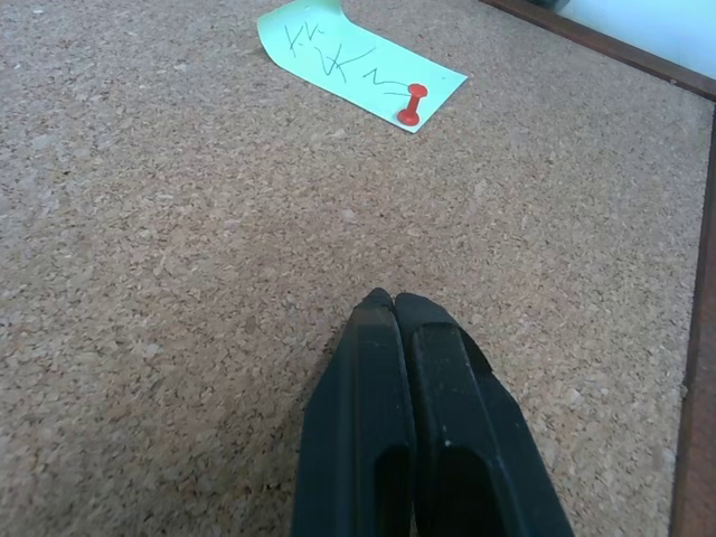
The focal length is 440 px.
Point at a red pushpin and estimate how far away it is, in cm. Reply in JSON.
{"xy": [413, 101], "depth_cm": 15.0}
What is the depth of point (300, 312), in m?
0.104
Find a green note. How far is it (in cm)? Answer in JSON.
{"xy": [358, 67], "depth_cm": 17.1}
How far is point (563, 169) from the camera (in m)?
0.156
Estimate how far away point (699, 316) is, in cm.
12.5
